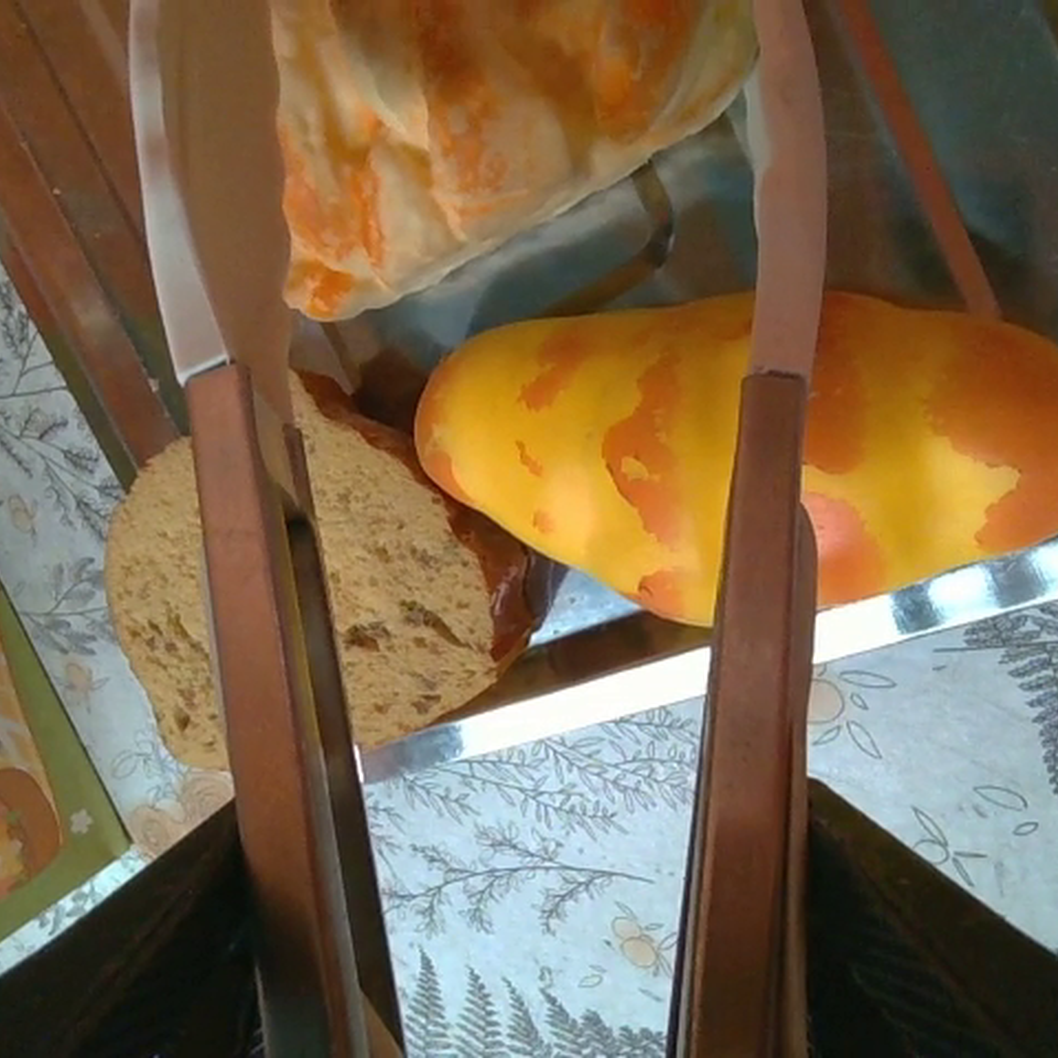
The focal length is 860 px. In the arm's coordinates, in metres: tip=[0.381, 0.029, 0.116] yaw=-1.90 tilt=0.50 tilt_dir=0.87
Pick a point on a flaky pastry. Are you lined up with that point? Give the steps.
Flaky pastry: at (510, 100)
Going straight down, the gripper lands at: (700, 614)
Gap right in the picture: about -0.030 m
Gap up in the picture: about 0.086 m
Picture right, in the arm's axes = (cos(yaw), sin(yaw)) = (cos(-1.90), sin(-1.90)) = (-0.323, -0.946)
Picture up, in the arm's axes = (-sin(yaw), cos(yaw)) = (0.946, -0.323)
Move = gap right * picture right + gap up * picture up = -0.030 * (-0.323, -0.946) + 0.086 * (0.946, -0.323) = (0.091, 0.001) m
Goal = tip + move = (0.381, 0.029) + (0.091, 0.001) = (0.472, 0.030) m
Length of the move = sqrt(0.091^2 + 0.001^2) = 0.091 m
Lined up (within 0.02 m)? 0.091 >= 0.02, so no
